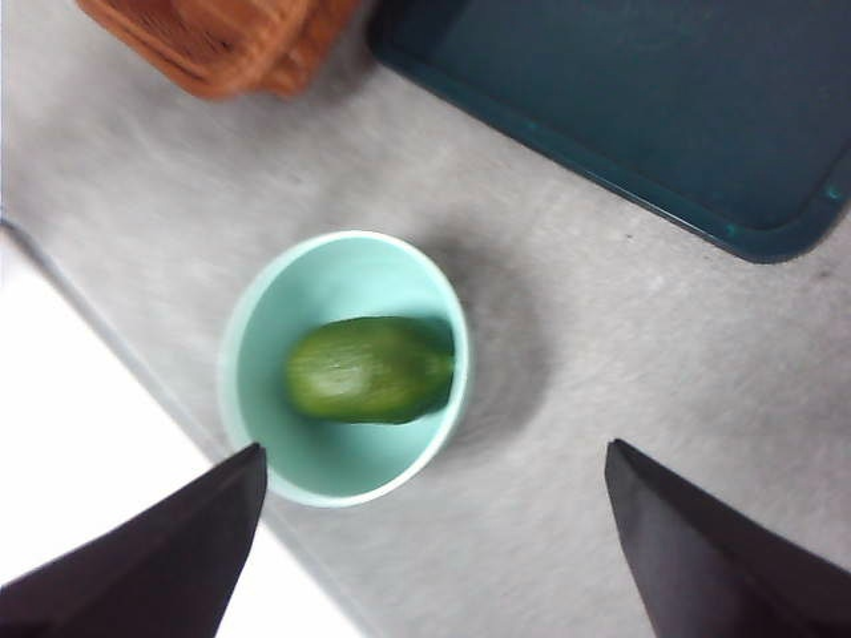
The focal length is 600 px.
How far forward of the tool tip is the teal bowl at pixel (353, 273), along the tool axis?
~7.4 in
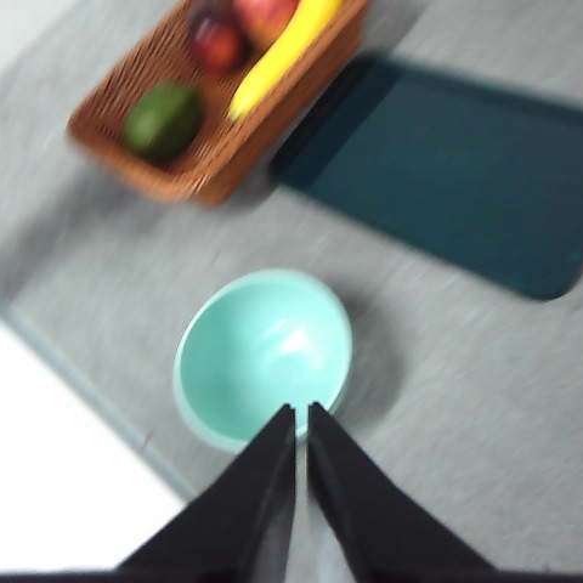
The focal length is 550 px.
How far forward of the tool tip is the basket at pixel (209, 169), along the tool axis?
~13.2 in
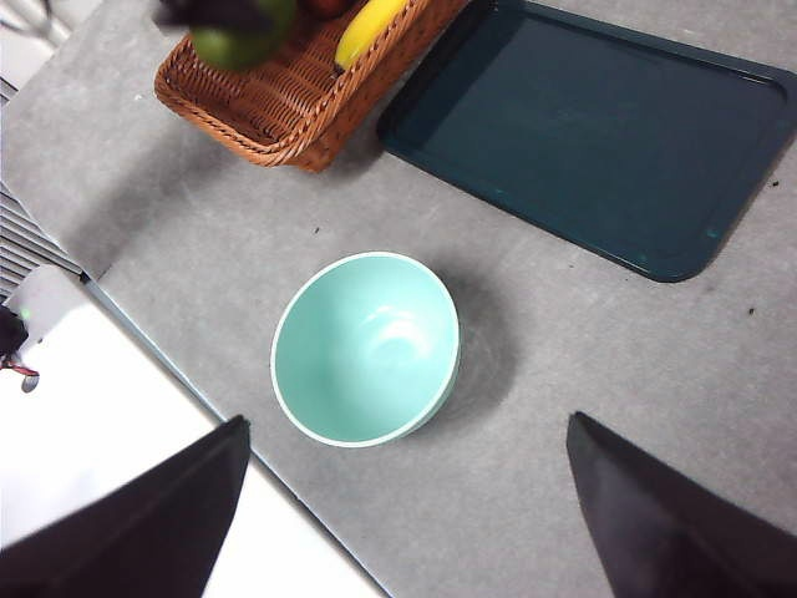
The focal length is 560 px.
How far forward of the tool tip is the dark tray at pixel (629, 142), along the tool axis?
~11.3 in
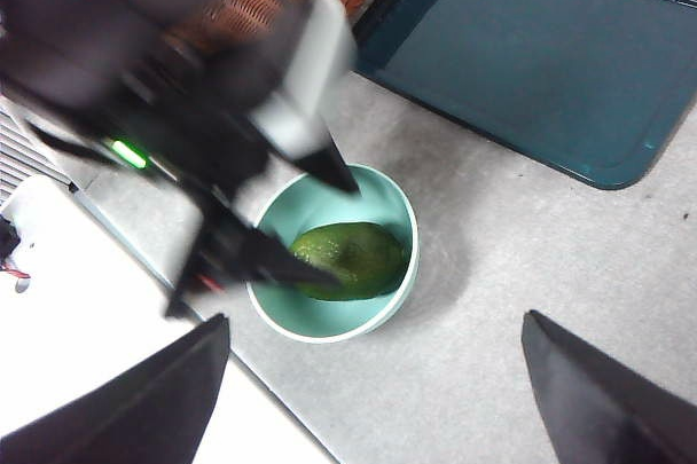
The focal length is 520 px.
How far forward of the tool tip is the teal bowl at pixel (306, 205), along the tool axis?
~9.7 in
